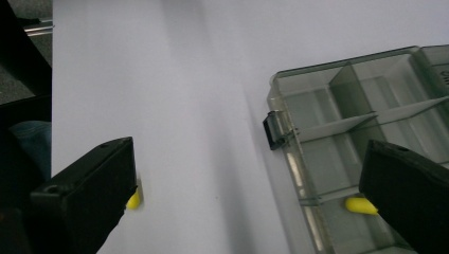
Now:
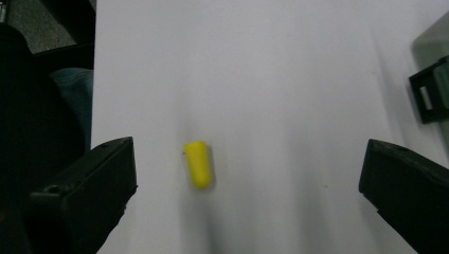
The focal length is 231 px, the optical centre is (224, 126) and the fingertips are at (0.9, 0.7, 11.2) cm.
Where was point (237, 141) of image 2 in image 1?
[158, 173]
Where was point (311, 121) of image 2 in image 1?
[208, 153]
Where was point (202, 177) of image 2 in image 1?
[134, 201]
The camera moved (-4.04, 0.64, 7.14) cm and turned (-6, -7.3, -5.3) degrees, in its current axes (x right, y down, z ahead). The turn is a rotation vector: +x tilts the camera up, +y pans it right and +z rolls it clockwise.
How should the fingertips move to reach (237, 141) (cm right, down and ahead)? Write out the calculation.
Same point in image 1: (158, 173)
Lens distortion: small
With the camera's turn undone = (158, 173) rotated by (6, 7.3, 5.3) degrees = (187, 143)
Shift in x = 187 − 237 = -50 px
Pixels from centre = 187 − 224 = -37 px
Depth = (focal length × move right − pixels from centre × move ahead) ÷ shift = (231 × (-4.04) − (-37) × 7.14) ÷ (-50) = (-933.24 − (-264.18)) ÷ (-50) = -669.06 ÷ (-50) = 13.4 cm
Right of the camera = (x − centre x) × depth ÷ focal length = (237 − 224) × 13.4 ÷ 231 = 0.8 cm
Down from the camera = (y − centre y) × depth ÷ focal length = (141 − 126) × 13.4 ÷ 231 = 0.9 cm
Offset = (right, down, depth) − fingertips = (0.8, 0.9, 13.4) − (0.9, 0.7, 11.2) = (-0.1, 0.2, 2.2) cm
Would the fingertips close on that exact spot? no
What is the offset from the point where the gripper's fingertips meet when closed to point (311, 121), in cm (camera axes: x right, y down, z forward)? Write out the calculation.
Same point in image 1: (208, 153)
Lens distortion: small
With the camera's turn undone = (208, 153) rotated by (6, 7.3, 5.3) degrees = (236, 128)
Shift in x = 236 − 311 = -75 px
Pixels from centre = 236 − 224 = 12 px
Depth = (focal length × move right − pixels from centre × move ahead) ÷ shift = (231 × (-4.04) − 12 × 7.14) ÷ (-75) = (-933.24 − 85.68) ÷ (-75) = -1018.92 ÷ (-75) = 13.6 cm
Right of the camera = (x − centre x) × depth ÷ focal length = (311 − 224) × 13.6 ÷ 231 = 5.1 cm
Down from the camera = (y − centre y) × depth ÷ focal length = (121 − 126) × 13.6 ÷ 231 = -0.3 cm
Offset = (right, down, depth) − fingertips = (5.1, -0.3, 13.6) − (0.9, 0.7, 11.2) = (4.2, -1.0, 2.4) cm
Would the fingertips close on that exact spot? no
